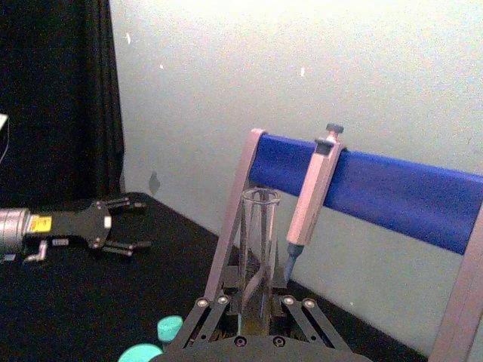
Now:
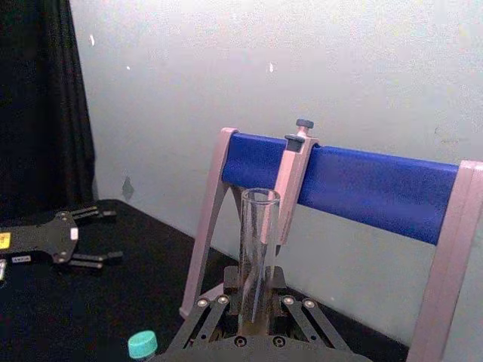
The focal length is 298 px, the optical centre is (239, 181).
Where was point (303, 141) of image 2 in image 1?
[332, 145]
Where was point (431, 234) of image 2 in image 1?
[458, 244]
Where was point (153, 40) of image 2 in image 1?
[187, 40]
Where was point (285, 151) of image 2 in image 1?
[314, 155]
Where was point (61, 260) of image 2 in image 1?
[95, 246]
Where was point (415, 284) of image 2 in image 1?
[438, 295]
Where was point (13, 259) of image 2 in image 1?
[53, 242]
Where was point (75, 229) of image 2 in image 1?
[109, 218]
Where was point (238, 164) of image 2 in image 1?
[265, 165]
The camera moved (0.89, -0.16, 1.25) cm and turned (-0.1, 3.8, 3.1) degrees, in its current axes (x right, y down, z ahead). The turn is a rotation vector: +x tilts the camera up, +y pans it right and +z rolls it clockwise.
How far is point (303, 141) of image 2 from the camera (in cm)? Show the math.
Same point in image 1: (332, 145)
Lens distortion: small
Without the rotation = (332, 145) rotated by (0.1, -3.8, -3.1) degrees = (309, 141)
Shift in x = 309 − 303 = 6 px, too small to triangulate
Estimated depth ≈ 30.3 cm
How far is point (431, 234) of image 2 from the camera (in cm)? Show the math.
Same point in image 1: (458, 244)
Lens distortion: small
Without the rotation = (458, 244) rotated by (0.1, -3.8, -3.1) degrees = (432, 230)
Shift in y = 230 − 234 = -4 px, too small to triangulate
Estimated depth ≈ 24.5 cm
